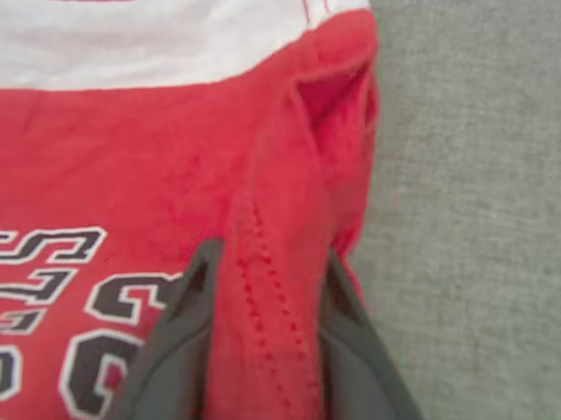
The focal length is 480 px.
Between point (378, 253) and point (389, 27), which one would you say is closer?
point (378, 253)

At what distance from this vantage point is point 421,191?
107 millimetres

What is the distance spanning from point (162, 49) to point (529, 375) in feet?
0.373

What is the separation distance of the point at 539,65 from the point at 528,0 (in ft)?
0.094

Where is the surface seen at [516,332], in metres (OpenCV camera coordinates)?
(0.045, 0.023, 0.090)

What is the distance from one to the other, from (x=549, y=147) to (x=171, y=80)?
94mm

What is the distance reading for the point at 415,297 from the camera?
95 millimetres

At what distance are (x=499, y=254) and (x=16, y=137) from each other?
0.113 metres

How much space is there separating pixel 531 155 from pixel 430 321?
0.158ft

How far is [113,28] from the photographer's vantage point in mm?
127

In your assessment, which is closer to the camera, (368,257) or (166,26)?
(368,257)

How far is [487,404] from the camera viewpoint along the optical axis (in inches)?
3.32

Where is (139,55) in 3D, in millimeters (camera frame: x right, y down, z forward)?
(-37, -41, 126)

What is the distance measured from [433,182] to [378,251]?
0.022 metres

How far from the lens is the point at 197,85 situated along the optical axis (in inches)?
4.78

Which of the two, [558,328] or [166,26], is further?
[166,26]

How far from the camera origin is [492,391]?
0.280 ft

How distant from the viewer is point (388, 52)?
13.2cm

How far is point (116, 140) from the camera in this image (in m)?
0.117

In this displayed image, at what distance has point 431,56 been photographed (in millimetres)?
130

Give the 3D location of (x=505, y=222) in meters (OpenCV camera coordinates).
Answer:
(0.048, 0.003, 0.102)
